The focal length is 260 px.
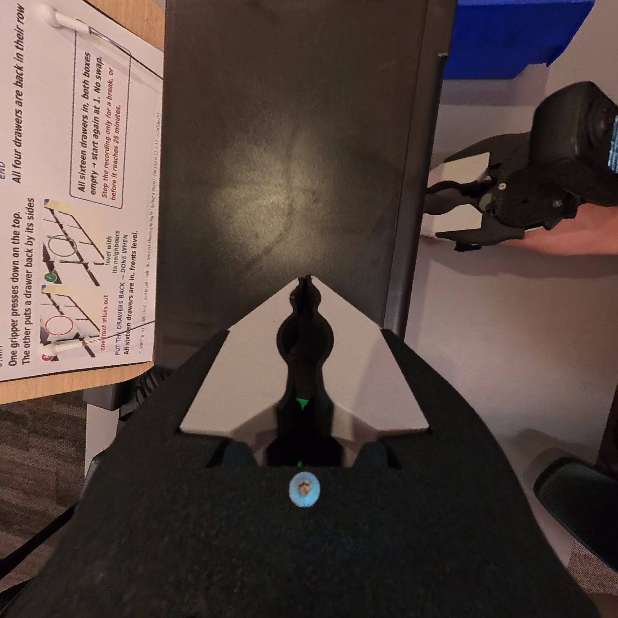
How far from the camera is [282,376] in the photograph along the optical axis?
78mm

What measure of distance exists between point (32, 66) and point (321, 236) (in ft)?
0.766

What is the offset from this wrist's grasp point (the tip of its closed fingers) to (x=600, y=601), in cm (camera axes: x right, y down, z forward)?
(53.2, 54.8, 32.0)

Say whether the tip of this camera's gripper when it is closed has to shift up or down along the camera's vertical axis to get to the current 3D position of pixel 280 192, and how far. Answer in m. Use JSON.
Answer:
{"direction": "up", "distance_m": 0.053}

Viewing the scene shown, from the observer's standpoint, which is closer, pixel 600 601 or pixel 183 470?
pixel 183 470

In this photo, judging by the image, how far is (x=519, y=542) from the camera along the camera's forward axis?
0.152 ft

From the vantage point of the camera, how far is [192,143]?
0.157 m

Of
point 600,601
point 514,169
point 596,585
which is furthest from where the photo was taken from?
point 596,585

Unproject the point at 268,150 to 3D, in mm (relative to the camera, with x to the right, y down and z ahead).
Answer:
(-23, -91, 150)

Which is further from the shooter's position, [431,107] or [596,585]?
[596,585]

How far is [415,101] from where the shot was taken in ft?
0.443

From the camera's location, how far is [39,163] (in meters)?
0.187

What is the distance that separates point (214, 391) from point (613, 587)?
1.732 metres

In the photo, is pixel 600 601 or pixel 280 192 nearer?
pixel 280 192

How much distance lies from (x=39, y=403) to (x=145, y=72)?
5.540 ft

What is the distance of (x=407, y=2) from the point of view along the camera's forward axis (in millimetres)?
131

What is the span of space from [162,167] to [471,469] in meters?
0.206

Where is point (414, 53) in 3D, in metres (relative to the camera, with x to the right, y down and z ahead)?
(0.054, -0.131, 0.133)

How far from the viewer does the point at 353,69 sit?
5.43 inches

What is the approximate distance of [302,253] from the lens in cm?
15.2

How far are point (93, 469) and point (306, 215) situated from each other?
0.438 m

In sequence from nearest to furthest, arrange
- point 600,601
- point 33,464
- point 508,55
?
point 508,55, point 600,601, point 33,464

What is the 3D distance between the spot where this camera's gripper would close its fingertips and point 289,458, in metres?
0.109

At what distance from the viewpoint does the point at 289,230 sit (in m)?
0.152

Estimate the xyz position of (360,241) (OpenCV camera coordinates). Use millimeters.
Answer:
(29, -38, 146)

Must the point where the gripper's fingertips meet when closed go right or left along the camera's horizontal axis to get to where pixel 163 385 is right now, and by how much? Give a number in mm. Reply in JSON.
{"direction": "left", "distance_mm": 42}
